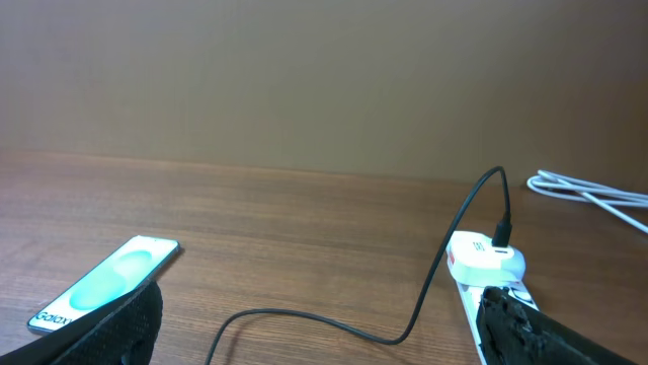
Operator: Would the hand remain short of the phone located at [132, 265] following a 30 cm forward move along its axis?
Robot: no
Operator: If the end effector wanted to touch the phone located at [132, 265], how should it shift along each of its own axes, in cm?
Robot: Move 21.7 cm to the left, 17.0 cm down and 22.5 cm forward.
